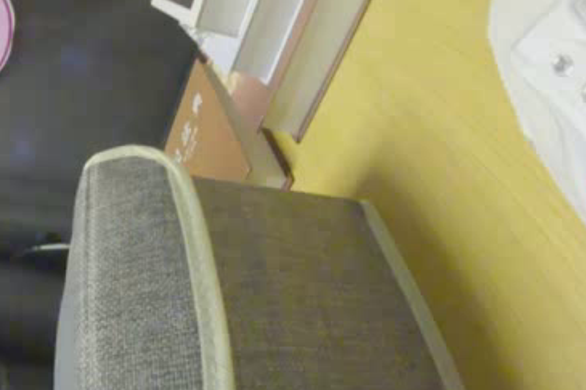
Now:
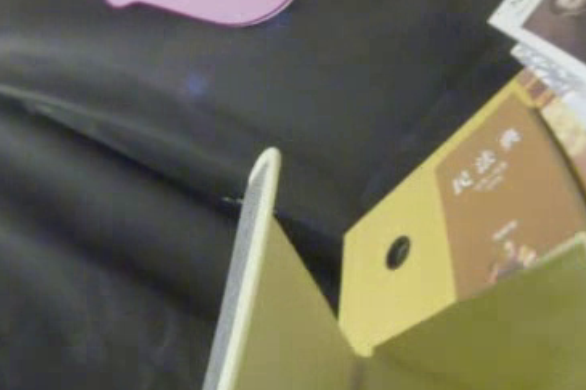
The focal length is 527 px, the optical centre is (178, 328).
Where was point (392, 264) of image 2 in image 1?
hidden
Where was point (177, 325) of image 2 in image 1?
[7, 378]
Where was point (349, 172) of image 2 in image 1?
hidden
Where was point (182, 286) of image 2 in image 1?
[5, 342]
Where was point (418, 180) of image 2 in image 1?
hidden
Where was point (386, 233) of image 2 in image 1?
hidden
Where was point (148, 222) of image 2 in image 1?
out of view
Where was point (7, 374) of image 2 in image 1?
out of view
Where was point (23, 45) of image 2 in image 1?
out of view
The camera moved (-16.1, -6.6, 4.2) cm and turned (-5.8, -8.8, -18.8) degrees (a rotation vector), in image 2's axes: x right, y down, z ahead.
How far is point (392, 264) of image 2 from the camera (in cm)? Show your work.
In image 1: hidden, so can't triangulate
Depth by eye: about 71.0 cm
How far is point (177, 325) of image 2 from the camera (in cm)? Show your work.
In image 1: (7, 378)
Lens distortion: too large to triangulate
Depth by eye: about 93.2 cm
